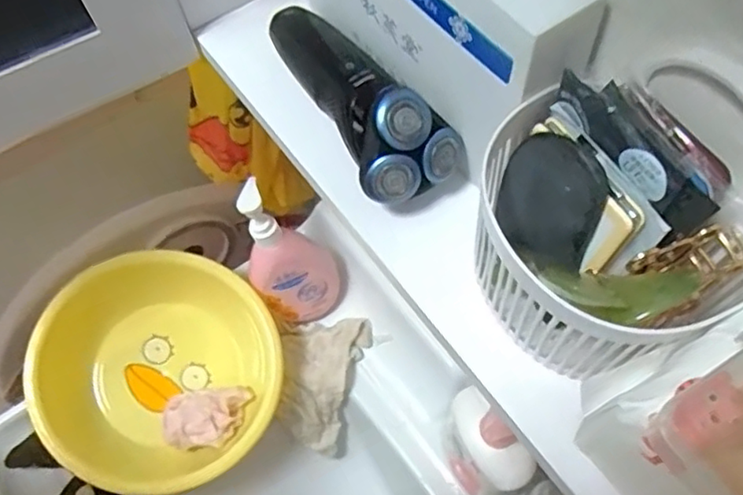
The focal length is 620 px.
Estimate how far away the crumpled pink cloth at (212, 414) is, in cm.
63.0
